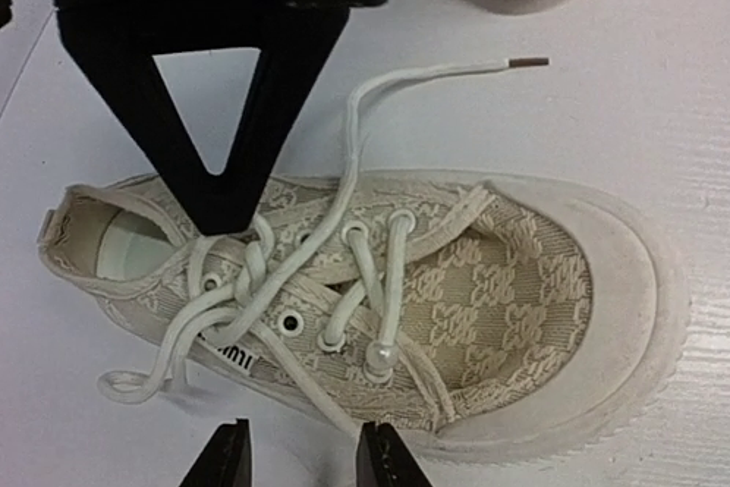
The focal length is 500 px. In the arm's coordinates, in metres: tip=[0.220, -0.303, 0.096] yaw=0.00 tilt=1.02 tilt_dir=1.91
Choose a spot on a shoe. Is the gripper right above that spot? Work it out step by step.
Shoe: at (496, 314)
Spot straight below the gripper: (432, 431)
Error right in the image ≈ 0.032 m
Error up in the image ≈ 0.033 m
Image right, in the arm's axes = (cos(yaw), sin(yaw)) = (cos(0.00), sin(0.00)) = (1.000, 0.000)
Image up, in the arm's axes = (-sin(yaw), cos(yaw)) = (0.000, 1.000)
Move = error right * image right + error up * image up = 0.032 * (1.000, 0.000) + 0.033 * (0.000, 1.000) = (0.032, 0.033) m
Target = tip + move = (0.220, -0.303) + (0.032, 0.033) = (0.252, -0.270) m
Length of the move = sqrt(0.032^2 + 0.033^2) = 0.046 m
Lined up (within 0.02 m)? 0.046 >= 0.02, so no
